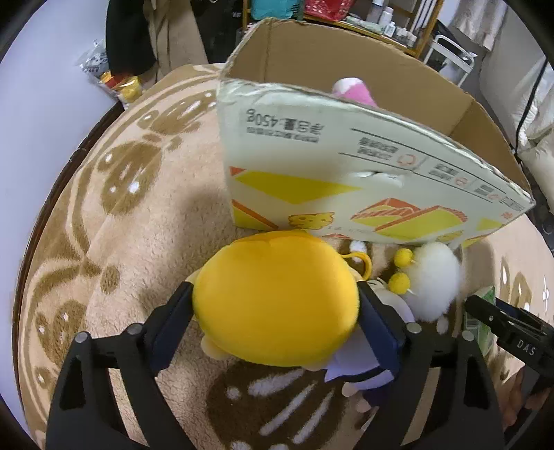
- Looking at this photo, is the point at (155, 87) farther from the camera than the yellow plush toy near (277, 298)?
(A) Yes
(B) No
- (A) Yes
- Tell me how far it is between the yellow plush toy near (277, 298) and the pink plush near (353, 91).
(A) 25.1 cm
(B) 11.8 cm
(C) 53.2 cm
- (B) 11.8 cm
- Let me know the depth of the point at (168, 72).
(A) 37.9 cm
(B) 63.8 cm
- (B) 63.8 cm
- how far apart the open cardboard box near (346, 166) and the point at (182, 379)
(A) 16.5 cm
(B) 28.2 cm
- (A) 16.5 cm
- Give me the range from the camera to the open cardboard box near (346, 166).
(A) 5.0 cm
(B) 8.0 cm
(C) 20.4 cm
(D) 12.8 cm
- (B) 8.0 cm
- From the camera, how far is the pink plush near (353, 91)?
(A) 9.9 cm
(B) 4.5 cm
(C) 2.1 cm
- (A) 9.9 cm
- I want to know how far the point at (201, 254) is from the camera.
(A) 9.4 cm
(B) 6.2 cm
(C) 22.3 cm
(D) 14.5 cm
- (D) 14.5 cm
